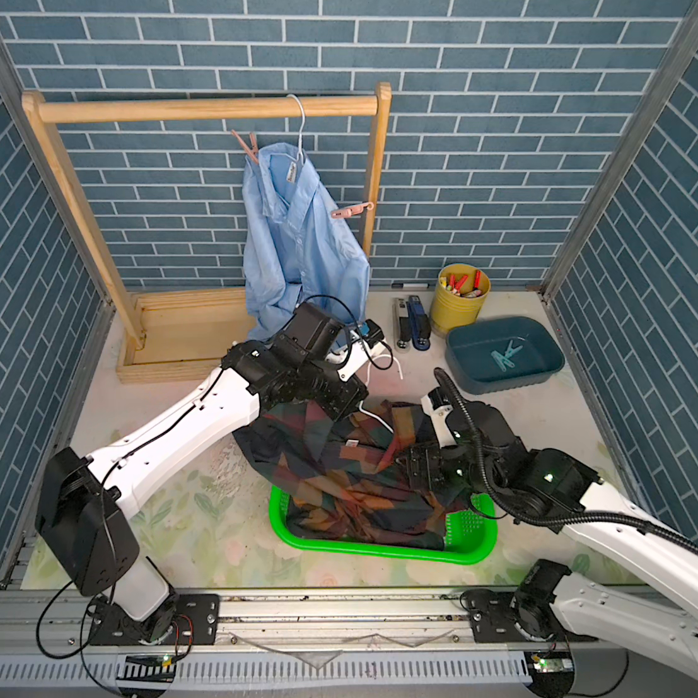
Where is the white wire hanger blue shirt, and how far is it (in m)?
(301, 157), 0.778 m
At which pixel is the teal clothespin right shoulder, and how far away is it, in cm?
(504, 361), 107.7 cm
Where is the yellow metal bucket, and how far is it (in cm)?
(460, 290), 109.3 cm
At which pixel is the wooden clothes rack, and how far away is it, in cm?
(168, 334), 113.6 cm
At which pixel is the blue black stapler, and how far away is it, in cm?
(420, 322), 110.9 cm
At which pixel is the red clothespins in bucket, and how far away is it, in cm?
(451, 282), 107.0 cm
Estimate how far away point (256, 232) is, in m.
1.00
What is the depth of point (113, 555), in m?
0.44
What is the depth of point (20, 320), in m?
0.90
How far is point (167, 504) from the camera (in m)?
0.88
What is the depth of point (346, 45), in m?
0.82
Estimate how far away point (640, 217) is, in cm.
93.6
